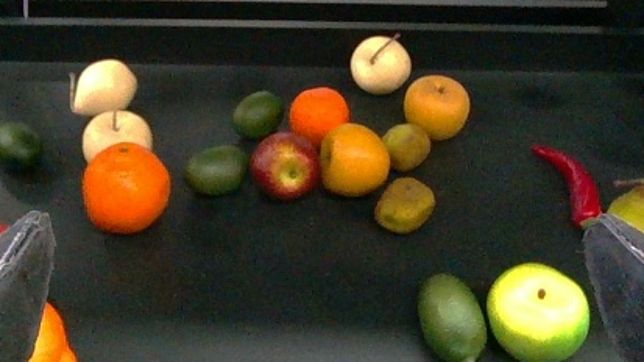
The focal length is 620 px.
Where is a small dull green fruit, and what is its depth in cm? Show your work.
Pixel: (407, 200)
Edge pixels: (391, 230), (419, 181)
Apparent size = sqrt((419 - 391)**2 + (230 - 181)**2) = 56 px
Real size ~ 6.6 cm
Depth = focal length * real size / apparent size = 620 * 6.6 / 56 = 73.1 cm
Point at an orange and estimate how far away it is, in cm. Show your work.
Pixel: (127, 183)
Edge pixels: (127, 142), (127, 233)
Apparent size = 233 - 142 = 91 px
Real size ~ 9.9 cm
Depth = focal length * real size / apparent size = 620 * 9.9 / 91 = 67.5 cm
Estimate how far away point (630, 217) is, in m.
0.654
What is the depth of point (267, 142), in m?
0.758
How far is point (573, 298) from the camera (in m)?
0.548
